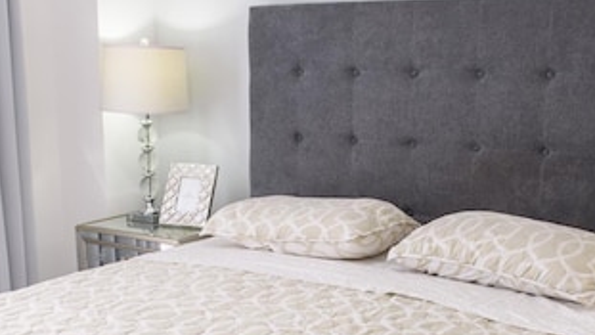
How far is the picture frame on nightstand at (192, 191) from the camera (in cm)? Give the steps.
Opposite edges: (188, 162), (188, 227)
Actual span ≈ 26.3 cm
Apparent span = 227 − 162 = 65 px
Focal length ≈ 860 px
Depth = focal length × actual span ÷ apparent span = 860 × 26.3 ÷ 65 = 348.0 cm
